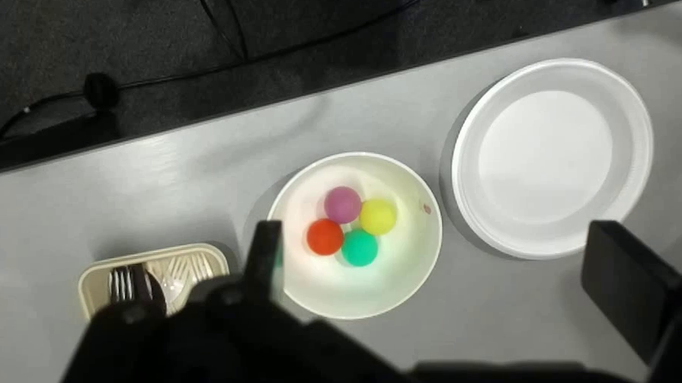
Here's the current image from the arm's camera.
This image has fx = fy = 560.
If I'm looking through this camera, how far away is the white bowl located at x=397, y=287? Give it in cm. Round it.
61 centimeters or so.
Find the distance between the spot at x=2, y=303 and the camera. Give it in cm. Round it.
Approximately 62 centimeters.
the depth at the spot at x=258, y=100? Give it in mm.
It's 1367 millimeters away.
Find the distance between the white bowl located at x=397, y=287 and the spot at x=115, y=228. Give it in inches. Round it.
Roughly 12 inches in a straight line.
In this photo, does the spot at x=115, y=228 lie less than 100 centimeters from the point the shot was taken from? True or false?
True
